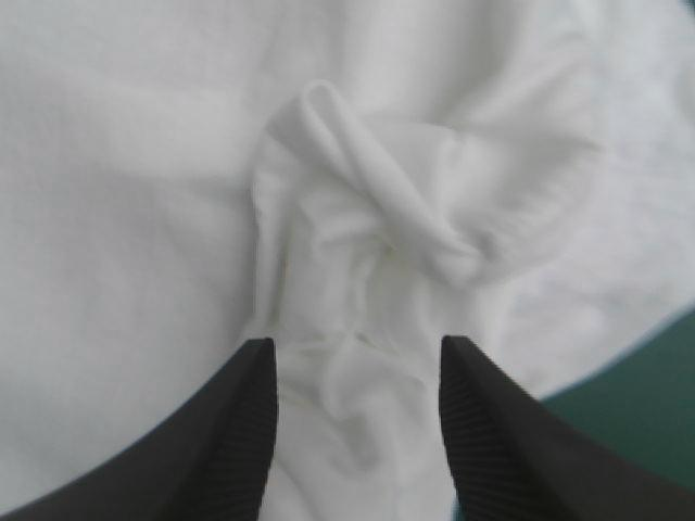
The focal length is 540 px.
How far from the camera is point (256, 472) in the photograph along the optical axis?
0.103 m

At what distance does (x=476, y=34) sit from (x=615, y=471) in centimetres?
12.8

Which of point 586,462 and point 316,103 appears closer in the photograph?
point 586,462

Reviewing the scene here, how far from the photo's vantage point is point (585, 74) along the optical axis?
6.40 inches

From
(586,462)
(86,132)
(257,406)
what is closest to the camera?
(586,462)

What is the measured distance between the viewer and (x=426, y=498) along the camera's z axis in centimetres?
19.6

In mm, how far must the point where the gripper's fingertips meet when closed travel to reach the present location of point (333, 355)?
60

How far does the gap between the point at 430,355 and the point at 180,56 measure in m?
0.123

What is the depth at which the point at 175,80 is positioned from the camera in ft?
0.527

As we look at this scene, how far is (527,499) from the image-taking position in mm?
67

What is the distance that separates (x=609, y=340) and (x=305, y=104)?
12.7 centimetres

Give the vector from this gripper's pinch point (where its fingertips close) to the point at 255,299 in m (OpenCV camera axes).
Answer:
(-0.031, -0.011, 0.053)

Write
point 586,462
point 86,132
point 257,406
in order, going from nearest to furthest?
point 586,462
point 257,406
point 86,132

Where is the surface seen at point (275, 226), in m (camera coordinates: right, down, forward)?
(-0.023, -0.003, 0.169)

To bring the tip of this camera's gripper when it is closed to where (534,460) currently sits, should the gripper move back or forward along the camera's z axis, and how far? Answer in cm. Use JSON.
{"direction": "back", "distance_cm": 5.0}

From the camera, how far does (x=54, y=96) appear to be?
15.6 cm

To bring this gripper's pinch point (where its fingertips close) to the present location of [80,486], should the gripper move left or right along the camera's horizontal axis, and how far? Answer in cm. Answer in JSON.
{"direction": "left", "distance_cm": 3.4}

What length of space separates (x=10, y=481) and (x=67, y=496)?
0.520 feet

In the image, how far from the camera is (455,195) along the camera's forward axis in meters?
0.169

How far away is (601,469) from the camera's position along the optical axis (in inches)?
2.74

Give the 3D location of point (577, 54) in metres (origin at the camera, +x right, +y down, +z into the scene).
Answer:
(0.069, -0.054, 0.161)

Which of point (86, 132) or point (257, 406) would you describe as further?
point (86, 132)

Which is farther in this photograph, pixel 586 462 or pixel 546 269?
pixel 546 269

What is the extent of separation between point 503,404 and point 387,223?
3.45 inches

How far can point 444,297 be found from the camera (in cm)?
17.5

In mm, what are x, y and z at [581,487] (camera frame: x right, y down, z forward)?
(28, 30, 65)

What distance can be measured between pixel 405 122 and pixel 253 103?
47mm
